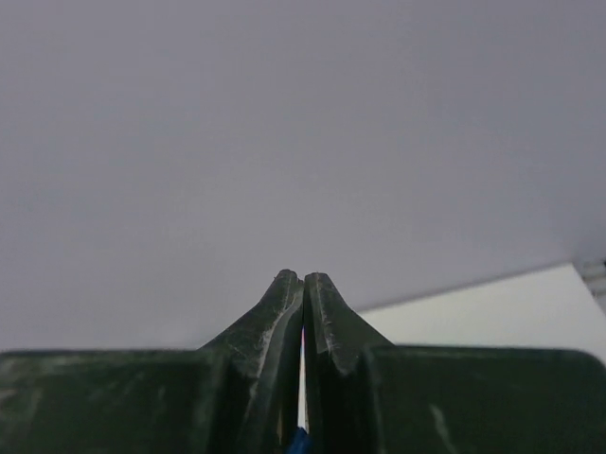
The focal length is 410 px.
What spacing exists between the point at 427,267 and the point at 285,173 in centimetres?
29.2

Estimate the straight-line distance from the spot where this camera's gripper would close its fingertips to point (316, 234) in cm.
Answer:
46.3

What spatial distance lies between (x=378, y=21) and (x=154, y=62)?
9.20 inches

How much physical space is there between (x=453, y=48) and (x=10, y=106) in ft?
1.608

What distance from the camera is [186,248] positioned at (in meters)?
0.633

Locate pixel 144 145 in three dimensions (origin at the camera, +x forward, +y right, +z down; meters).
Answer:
(0.503, -0.193, -0.100)

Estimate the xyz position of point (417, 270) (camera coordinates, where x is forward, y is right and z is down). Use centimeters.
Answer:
(67.0, 18.7, 7.2)

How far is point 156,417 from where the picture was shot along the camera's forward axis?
0.099 ft

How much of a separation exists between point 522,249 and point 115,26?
0.622m

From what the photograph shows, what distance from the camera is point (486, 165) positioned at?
52.6 centimetres

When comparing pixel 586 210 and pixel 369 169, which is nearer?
pixel 369 169

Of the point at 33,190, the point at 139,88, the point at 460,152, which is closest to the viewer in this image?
the point at 139,88

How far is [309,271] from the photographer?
26.44 inches

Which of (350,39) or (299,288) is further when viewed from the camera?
(350,39)

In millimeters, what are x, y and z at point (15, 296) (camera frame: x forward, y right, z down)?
(716, -499, 121)

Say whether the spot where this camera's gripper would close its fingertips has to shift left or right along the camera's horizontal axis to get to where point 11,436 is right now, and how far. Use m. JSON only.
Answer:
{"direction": "left", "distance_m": 0.021}

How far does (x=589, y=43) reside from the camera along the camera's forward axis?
16.46 inches

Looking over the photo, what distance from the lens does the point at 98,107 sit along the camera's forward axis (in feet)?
1.528

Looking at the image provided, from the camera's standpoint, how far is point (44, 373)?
33 mm

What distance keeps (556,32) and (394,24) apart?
0.169m

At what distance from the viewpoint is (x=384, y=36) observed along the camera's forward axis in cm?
41.4

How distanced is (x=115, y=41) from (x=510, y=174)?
494mm

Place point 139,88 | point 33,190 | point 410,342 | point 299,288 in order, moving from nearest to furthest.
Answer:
point 299,288 < point 139,88 < point 33,190 < point 410,342

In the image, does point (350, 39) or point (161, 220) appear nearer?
point (350, 39)

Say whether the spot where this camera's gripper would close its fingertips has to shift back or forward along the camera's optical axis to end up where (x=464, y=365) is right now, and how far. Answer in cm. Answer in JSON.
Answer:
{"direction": "back", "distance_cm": 11.7}

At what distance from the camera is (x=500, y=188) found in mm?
553

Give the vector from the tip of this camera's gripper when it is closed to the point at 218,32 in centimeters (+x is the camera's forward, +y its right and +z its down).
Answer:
(26.1, -8.4, -21.2)
